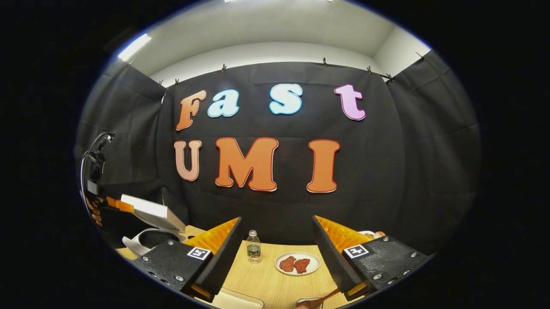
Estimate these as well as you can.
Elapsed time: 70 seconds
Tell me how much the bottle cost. I can't tell what the bottle cost from this photo.
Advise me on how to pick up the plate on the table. Grip it by the rim and keep it level so that the reddish-brown food on it doesn't slide off.
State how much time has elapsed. 70 seconds have elapsed.
How far does the camera sit from the small bottle at (x=253, y=246)? Use a full sentence. The scene depth at the small bottle at (x=253, y=246) is 44.0 cm.
What is the depth value of pixel (x=305, y=117)? Use a full sentence. Pixel (x=305, y=117) has a depth from the camera of 68.6 cm.
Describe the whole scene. A fisheye view shows a light wooden table with a small bottle and a plate of reddish-brown food, with two dark gripper fingers with orange parts in the foreground. Behind the table, a black cloth backdrop carries large colourful letters spelling "Fast UMI". A white object and some dark equipment are on the left.
